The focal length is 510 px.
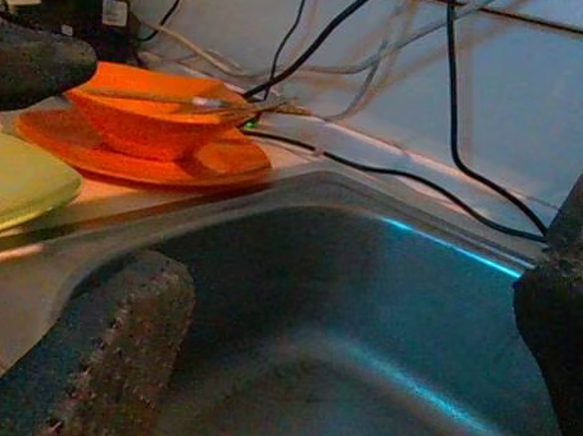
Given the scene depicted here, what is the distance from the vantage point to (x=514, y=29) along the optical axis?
0.46 meters

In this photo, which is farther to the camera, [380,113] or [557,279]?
[380,113]

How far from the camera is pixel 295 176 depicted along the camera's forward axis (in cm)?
51.4

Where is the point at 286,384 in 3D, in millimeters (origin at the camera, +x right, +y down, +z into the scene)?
(-5, 157, 474)

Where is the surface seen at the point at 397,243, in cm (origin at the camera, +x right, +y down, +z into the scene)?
(10.0, 2.4, 47.4)

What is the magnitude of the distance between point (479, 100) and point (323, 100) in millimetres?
190

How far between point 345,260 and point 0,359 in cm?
32.3

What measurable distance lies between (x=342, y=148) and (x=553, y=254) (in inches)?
10.43

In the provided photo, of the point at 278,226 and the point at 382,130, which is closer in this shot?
the point at 278,226

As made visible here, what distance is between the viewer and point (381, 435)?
43.8 cm

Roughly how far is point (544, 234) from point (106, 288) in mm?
470

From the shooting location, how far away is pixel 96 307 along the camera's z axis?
2.92 inches

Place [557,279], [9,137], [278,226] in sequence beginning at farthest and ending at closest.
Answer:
[278,226], [9,137], [557,279]

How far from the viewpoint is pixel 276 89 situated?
632 millimetres

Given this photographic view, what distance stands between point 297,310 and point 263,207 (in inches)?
4.78

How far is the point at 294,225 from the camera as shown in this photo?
0.46m

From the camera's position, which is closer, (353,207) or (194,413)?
(194,413)

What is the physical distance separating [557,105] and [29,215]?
16.86 inches

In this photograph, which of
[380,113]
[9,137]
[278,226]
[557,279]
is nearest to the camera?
[557,279]

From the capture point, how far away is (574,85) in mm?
433

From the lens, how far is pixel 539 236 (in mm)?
469

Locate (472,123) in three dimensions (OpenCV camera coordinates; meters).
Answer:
(0.180, -0.095, 0.498)

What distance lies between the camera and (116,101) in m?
0.48
